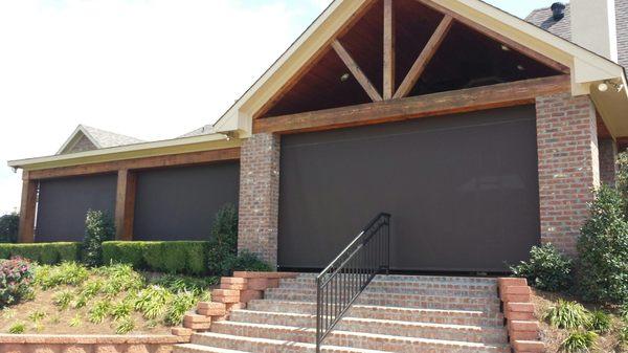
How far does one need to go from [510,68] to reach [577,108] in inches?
120

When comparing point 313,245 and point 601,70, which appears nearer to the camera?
point 601,70

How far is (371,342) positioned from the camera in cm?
700

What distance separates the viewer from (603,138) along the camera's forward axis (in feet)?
35.6

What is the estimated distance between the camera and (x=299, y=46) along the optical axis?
10359 mm

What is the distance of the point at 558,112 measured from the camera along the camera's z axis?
841 centimetres

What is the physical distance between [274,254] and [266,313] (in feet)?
8.43

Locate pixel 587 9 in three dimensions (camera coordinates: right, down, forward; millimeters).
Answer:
(4459, -2711, 9344)

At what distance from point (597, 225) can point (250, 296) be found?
5.08 meters

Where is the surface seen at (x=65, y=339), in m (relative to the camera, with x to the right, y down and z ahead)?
(-3.52, 2.31, 8.12)

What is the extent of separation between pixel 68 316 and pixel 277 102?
536 cm

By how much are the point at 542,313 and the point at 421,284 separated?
6.45 ft

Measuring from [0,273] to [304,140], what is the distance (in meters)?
6.01

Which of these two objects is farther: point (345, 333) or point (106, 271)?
point (106, 271)

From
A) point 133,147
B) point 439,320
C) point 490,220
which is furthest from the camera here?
point 133,147

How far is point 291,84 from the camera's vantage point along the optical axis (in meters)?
10.9

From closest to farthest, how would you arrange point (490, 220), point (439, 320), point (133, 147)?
point (439, 320)
point (490, 220)
point (133, 147)

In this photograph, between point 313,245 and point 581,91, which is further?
point 313,245

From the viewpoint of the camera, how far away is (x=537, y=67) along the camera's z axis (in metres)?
10.4

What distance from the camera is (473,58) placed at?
37.0ft

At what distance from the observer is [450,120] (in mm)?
9531

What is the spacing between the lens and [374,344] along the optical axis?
697 cm

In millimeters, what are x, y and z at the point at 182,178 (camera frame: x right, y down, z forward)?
(-3151, 50, 13758)
